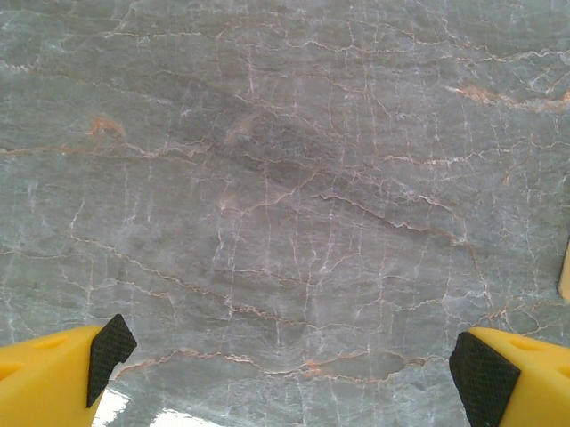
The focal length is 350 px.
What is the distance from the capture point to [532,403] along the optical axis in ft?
0.220

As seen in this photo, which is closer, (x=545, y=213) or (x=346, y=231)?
(x=346, y=231)

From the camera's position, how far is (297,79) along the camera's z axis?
0.716 ft

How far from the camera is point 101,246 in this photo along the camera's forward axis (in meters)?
0.189

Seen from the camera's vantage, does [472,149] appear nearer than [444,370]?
No

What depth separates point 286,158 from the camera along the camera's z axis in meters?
0.211

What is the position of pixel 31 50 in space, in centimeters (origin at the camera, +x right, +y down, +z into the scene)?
(-13.9, -9.2, 19.4)

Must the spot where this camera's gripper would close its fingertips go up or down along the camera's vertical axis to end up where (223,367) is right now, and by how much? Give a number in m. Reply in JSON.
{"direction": "down", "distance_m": 0.050}

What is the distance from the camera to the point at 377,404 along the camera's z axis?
0.670ft

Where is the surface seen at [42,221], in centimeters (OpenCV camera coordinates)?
(-12.7, 0.4, 18.5)

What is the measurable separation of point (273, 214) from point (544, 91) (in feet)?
0.709

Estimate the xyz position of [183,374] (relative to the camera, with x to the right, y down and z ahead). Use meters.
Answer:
(-0.052, 0.087, 0.189)

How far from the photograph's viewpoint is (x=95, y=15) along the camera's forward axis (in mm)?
202

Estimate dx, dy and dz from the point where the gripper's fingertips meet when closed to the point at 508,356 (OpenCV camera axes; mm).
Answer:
(47, -5, -20)

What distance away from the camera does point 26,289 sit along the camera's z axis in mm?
181

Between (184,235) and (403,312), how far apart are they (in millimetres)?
138

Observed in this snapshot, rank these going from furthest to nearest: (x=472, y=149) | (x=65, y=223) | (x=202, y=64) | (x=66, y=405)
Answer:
(x=472, y=149) > (x=202, y=64) > (x=65, y=223) > (x=66, y=405)

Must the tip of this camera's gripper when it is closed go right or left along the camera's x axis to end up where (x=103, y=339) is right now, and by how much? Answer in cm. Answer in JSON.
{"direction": "left", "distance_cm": 4.7}

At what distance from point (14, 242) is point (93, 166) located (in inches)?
2.20

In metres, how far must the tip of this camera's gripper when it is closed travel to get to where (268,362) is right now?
0.114

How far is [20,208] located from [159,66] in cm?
11.0

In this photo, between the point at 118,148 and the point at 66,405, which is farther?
the point at 118,148

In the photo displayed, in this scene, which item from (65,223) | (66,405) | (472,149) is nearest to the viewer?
(66,405)

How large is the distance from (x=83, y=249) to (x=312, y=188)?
0.132m

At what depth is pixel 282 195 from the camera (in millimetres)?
209

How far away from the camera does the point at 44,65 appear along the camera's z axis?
0.637 feet

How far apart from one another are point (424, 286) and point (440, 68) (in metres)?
0.147
